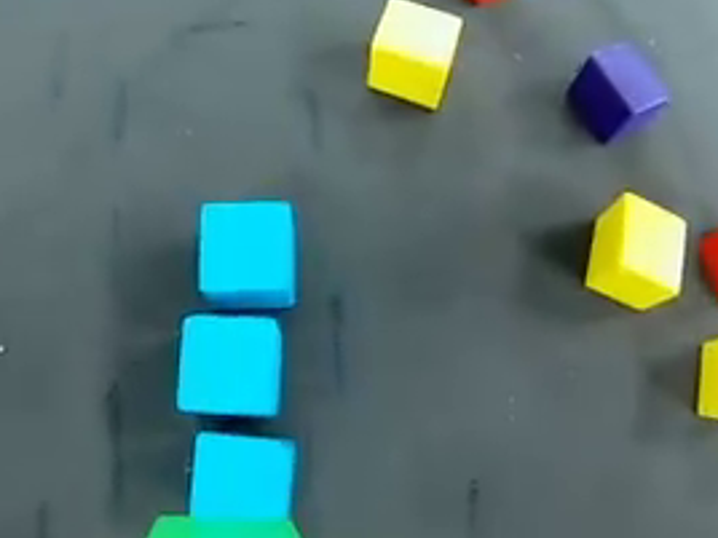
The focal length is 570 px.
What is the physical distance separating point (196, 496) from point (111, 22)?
22.3cm

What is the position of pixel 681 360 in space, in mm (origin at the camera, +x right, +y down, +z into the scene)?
(141, 32, 211)

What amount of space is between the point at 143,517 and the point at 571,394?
168 mm

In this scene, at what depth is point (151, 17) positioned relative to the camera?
242mm

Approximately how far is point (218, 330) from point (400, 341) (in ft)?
0.224

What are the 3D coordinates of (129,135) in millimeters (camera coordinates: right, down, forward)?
(-94, -59, 222)

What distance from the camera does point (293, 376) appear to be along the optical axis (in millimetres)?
198

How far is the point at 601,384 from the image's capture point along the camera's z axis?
20.6 cm

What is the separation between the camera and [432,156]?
0.745 ft

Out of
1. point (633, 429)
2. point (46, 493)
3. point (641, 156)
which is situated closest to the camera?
point (46, 493)

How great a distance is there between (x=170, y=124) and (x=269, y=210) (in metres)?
0.077

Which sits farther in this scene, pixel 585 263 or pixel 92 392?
pixel 585 263

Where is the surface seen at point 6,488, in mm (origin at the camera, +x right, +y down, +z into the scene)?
(-135, 85, 176)

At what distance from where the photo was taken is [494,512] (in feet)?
0.622

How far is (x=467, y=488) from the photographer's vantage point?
0.628ft

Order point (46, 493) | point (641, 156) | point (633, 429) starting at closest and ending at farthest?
point (46, 493) → point (633, 429) → point (641, 156)

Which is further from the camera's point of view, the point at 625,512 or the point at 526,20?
the point at 526,20

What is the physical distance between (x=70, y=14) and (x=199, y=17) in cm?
7.0

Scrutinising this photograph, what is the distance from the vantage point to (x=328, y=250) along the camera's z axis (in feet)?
0.698

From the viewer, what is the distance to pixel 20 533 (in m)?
0.171

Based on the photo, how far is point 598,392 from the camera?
0.672ft

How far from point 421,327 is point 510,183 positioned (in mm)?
72

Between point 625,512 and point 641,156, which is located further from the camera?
point 641,156
